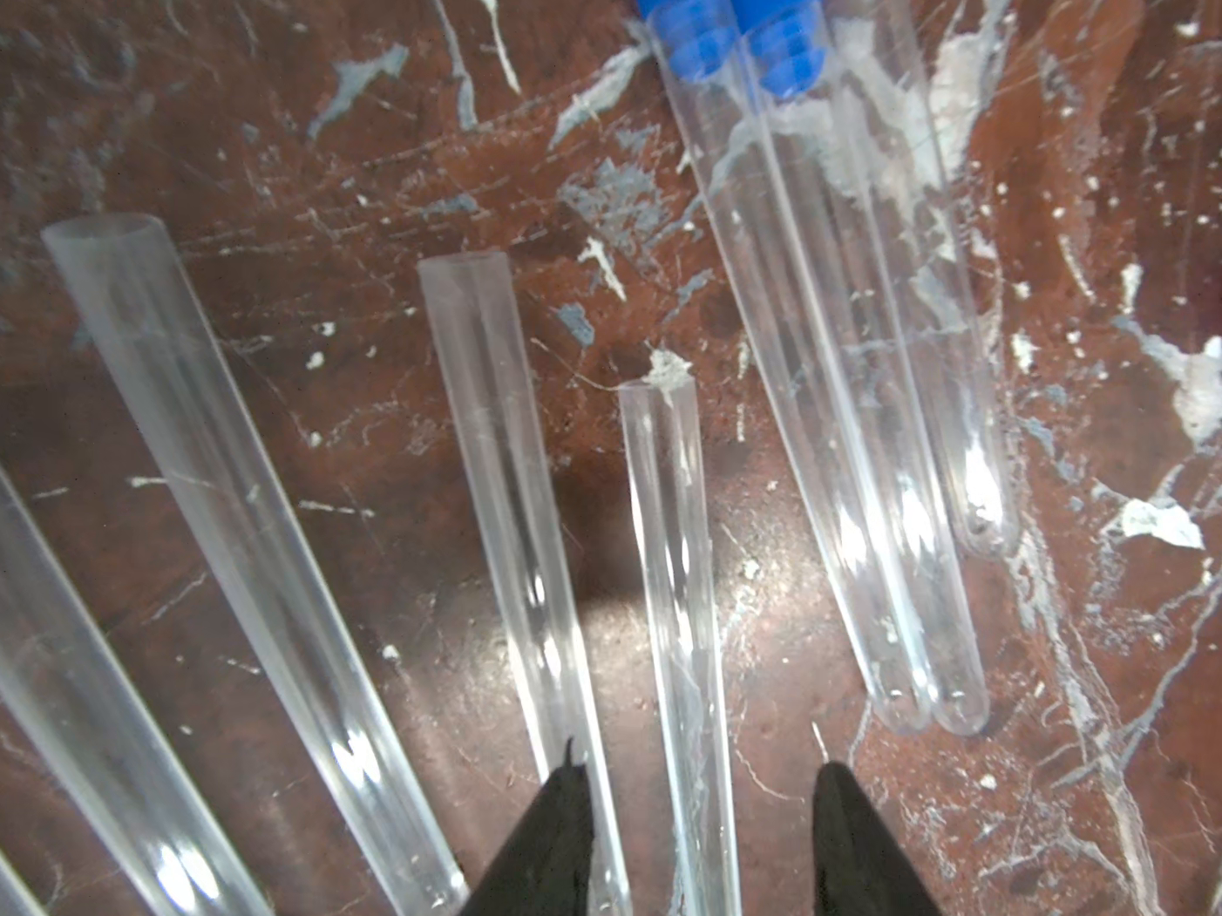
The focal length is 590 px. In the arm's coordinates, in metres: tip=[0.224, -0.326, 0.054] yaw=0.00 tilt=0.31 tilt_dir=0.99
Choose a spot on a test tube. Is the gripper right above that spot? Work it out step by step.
Test tube: at (478, 345)
Going straight down, the gripper lands at: (668, 655)
Gap right in the picture: about -0.037 m
Gap up in the picture: about 0.067 m
Picture right, in the arm's axes = (cos(yaw), sin(yaw)) = (cos(0.00), sin(0.00)) = (1.000, 0.000)
Picture up, in the arm's axes = (-sin(yaw), cos(yaw)) = (0.000, 1.000)
Move = gap right * picture right + gap up * picture up = -0.037 * (1.000, 0.000) + 0.067 * (0.000, 1.000) = (-0.037, 0.067) m
Goal = tip + move = (0.224, -0.326) + (-0.037, 0.067) = (0.187, -0.259) m
Distance to move = sqrt((-0.037)^2 + 0.067^2) = 0.077 m
Lined up (within 0.02 m)? 0.077 >= 0.02, so no
